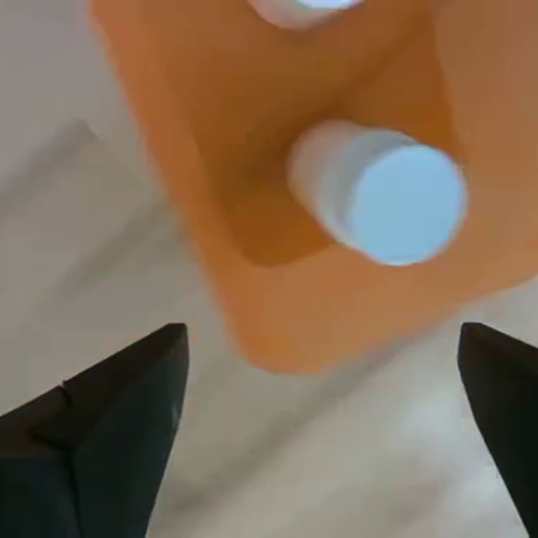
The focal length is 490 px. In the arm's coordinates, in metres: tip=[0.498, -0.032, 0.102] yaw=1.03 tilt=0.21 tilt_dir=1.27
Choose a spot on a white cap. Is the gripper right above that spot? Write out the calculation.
White cap: pixel (377, 184)
Going straight down, the gripper lands at: (263, 234)
Error right in the image ≈ 0.021 m
Error up in the image ≈ 0.031 m
Image right, in the arm's axes = (cos(yaw), sin(yaw)) = (cos(1.03), sin(1.03)) = (0.515, 0.857)
Image up, in the arm's axes = (-sin(yaw), cos(yaw)) = (-0.857, 0.515)
Move = error right × image right + error up × image up = 0.021 × (0.515, 0.857) + 0.031 × (-0.857, 0.515) = (-0.016, 0.034) m
Target = tip + move = (0.498, -0.032) + (-0.016, 0.034) = (0.482, 0.002) m
Distance to move = √((-0.016)² + 0.034²) = 0.038 m
Lined up (within 0.02 m)? 0.038 ≥ 0.02, so no
